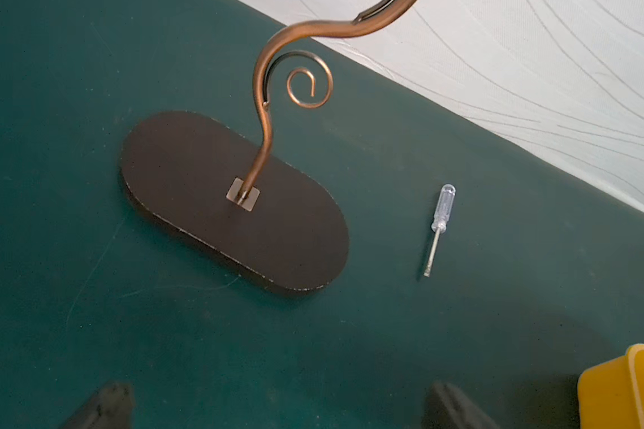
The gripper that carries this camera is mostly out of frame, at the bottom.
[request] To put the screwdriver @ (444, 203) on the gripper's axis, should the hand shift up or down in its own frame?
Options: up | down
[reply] down
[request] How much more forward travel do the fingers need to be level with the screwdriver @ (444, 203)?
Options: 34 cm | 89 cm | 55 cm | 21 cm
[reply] 34 cm
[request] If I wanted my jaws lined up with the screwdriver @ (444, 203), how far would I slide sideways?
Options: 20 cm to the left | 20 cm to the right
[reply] 20 cm to the right
